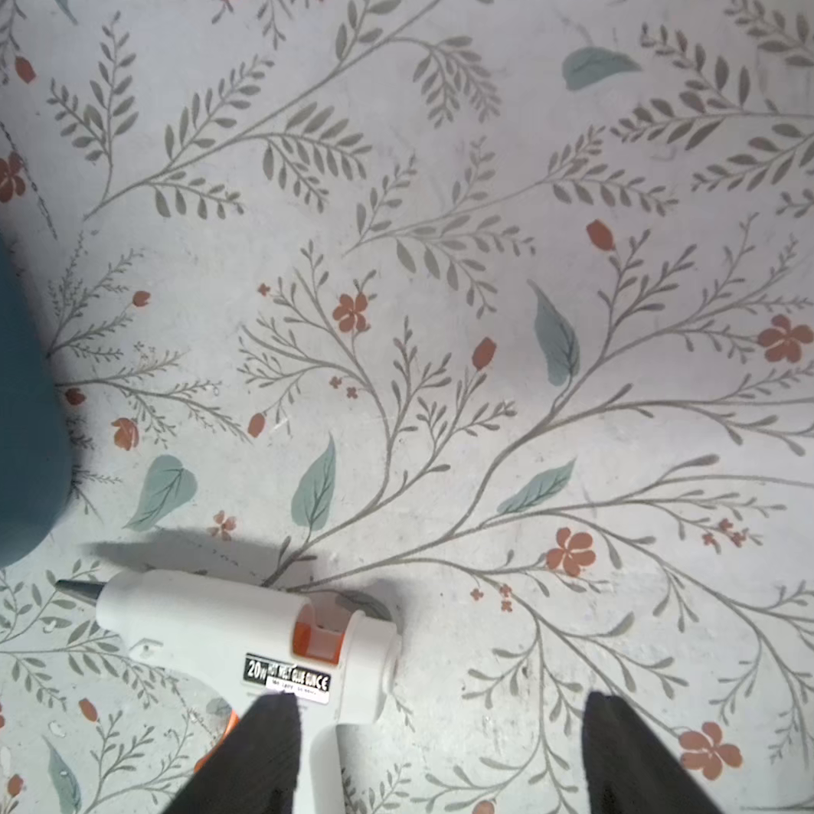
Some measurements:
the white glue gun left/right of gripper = Left
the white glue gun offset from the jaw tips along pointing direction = 60 mm
